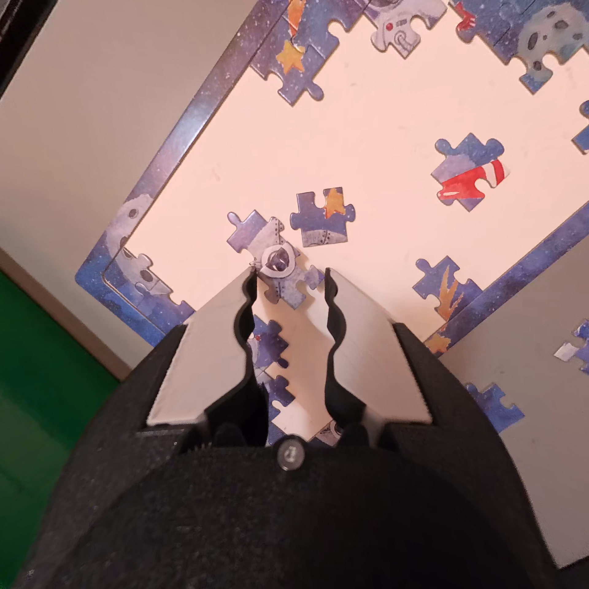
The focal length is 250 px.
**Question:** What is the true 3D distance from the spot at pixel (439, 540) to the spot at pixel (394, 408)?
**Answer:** Around 26 mm.

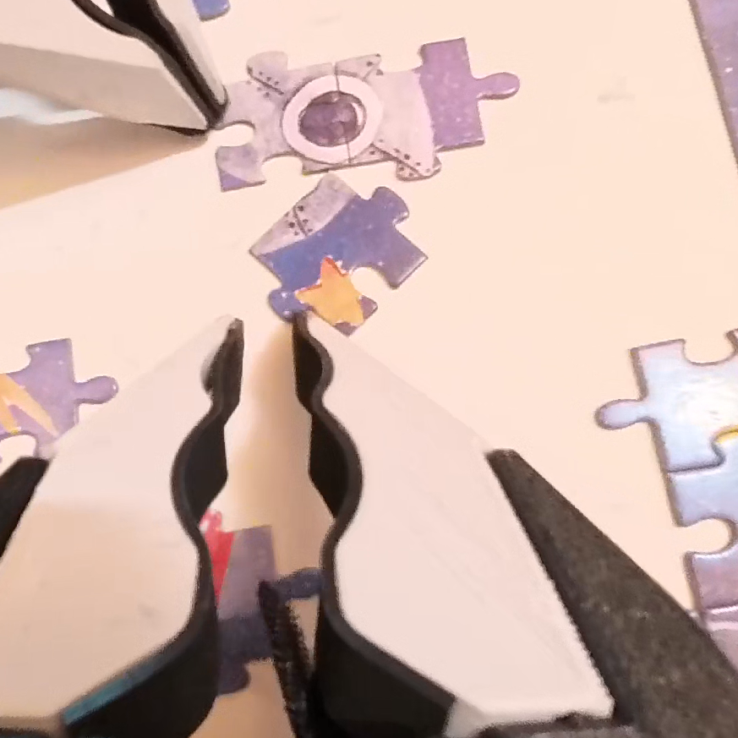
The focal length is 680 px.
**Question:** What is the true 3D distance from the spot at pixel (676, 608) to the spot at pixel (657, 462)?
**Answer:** Around 80 mm.

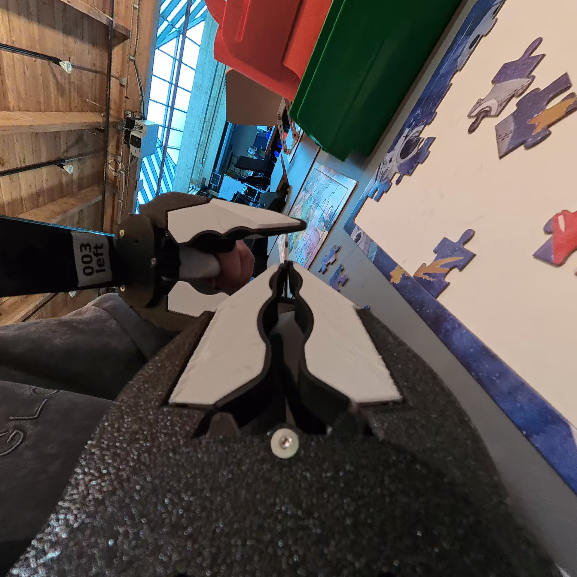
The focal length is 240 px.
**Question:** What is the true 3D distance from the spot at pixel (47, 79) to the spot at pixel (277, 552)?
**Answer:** Around 4939 mm.

